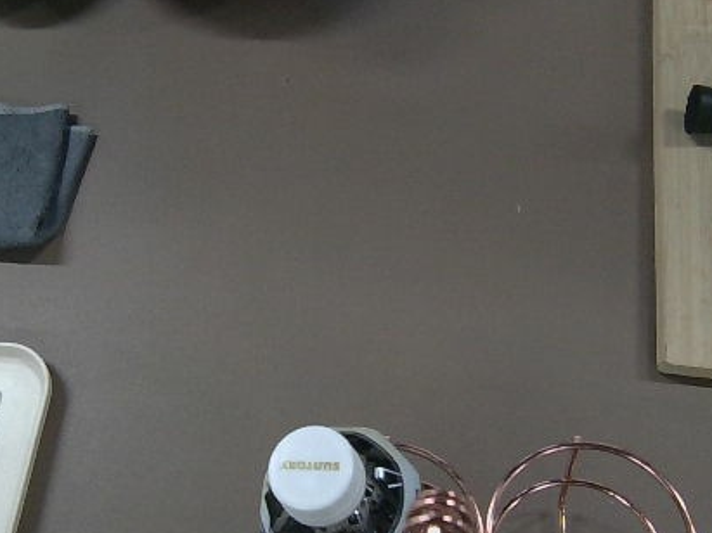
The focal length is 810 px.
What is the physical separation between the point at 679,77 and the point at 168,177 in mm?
369

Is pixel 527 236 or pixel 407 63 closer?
pixel 527 236

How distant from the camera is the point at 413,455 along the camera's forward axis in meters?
0.472

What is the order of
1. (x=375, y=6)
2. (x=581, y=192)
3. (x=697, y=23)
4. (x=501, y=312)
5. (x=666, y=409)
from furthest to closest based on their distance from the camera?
(x=375, y=6) → (x=697, y=23) → (x=581, y=192) → (x=501, y=312) → (x=666, y=409)

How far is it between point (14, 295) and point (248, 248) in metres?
0.162

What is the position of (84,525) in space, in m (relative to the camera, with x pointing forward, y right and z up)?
(0.465, -0.161, -0.153)

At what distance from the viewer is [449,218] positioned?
0.551 metres

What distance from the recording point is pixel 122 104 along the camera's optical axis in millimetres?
620

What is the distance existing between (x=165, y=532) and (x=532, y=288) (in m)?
0.273

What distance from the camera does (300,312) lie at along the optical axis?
52.4 centimetres

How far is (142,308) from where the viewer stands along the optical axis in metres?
0.534

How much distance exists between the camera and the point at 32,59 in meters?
0.650

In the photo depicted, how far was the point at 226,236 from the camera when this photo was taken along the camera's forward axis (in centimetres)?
55.7

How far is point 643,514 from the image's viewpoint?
0.446 m

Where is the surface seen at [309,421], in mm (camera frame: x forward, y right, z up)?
(488, -29, -95)

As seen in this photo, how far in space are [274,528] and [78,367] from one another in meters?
0.257

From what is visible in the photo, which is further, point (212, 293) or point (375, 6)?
point (375, 6)

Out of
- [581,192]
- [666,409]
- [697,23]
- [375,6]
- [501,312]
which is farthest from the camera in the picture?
[375,6]

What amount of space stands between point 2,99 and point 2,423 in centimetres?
26.8

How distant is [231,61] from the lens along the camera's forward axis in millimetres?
634

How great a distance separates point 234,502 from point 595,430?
0.217 m

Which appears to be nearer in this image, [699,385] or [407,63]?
[699,385]

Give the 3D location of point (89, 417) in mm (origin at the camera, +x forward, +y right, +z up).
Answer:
(498, -167, -95)
